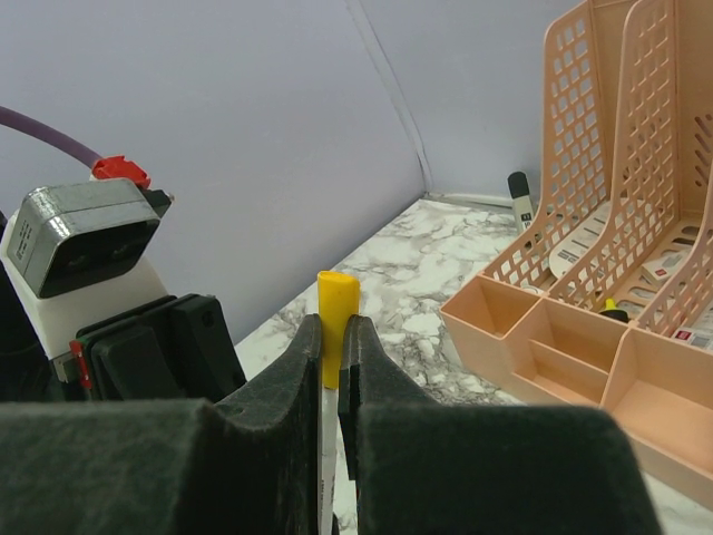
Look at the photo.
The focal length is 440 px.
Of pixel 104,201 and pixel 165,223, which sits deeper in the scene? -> pixel 165,223
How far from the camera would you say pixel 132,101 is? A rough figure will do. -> 23 inches
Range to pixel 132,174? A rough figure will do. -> 8 inches
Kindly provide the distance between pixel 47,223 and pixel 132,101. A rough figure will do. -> 21 inches
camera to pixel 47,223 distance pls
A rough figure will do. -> 6 inches
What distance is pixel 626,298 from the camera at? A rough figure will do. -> 18 inches
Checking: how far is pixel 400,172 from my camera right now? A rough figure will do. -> 34 inches
